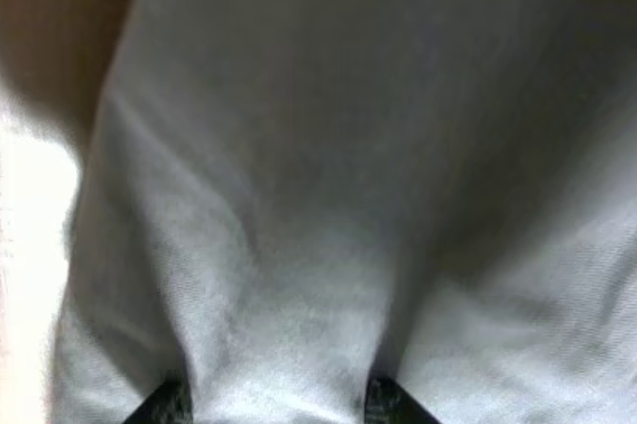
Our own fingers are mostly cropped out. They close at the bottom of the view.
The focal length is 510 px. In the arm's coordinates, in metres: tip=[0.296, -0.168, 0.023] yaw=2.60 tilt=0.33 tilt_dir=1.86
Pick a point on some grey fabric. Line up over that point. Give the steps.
Grey fabric: at (429, 186)
Spot straight below the gripper: (256, 339)
Gap right in the image ≈ 0.037 m
Gap up in the image ≈ 0.030 m
Image right, in the arm's axes = (cos(yaw), sin(yaw)) = (cos(2.60), sin(2.60)) = (-0.857, 0.516)
Image up, in the arm's axes = (-sin(yaw), cos(yaw)) = (-0.516, -0.857)
Move = gap right × image right + gap up × image up = 0.037 × (-0.857, 0.516) + 0.030 × (-0.516, -0.857) = (-0.047, -0.007) m
New position = tip + move = (0.296, -0.168) + (-0.047, -0.007) = (0.249, -0.175) m
Length of the move = √((-0.047)² + (-0.007)²) = 0.048 m
Already lined up (within 0.02 m)? 0.048 ≥ 0.02, so no
